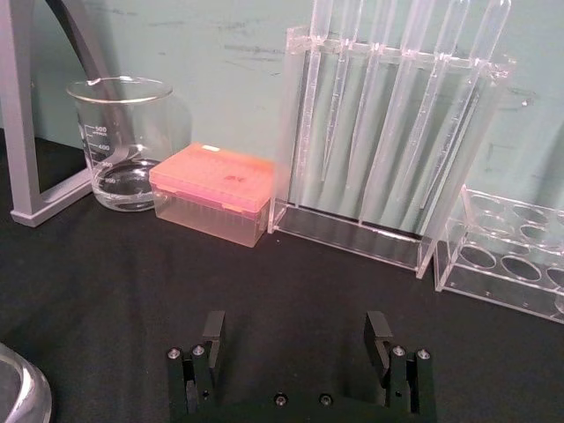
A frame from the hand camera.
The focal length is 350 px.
Estimate the distance between the camera and the spot at pixel (x=188, y=133).

Approximately 0.408 m

What's the z-distance of the spot at pixel (x=253, y=189) from the camera?

Approximately 0.326 m

Camera-to-spot at pixel (x=251, y=55) range?

Approximately 0.339 m

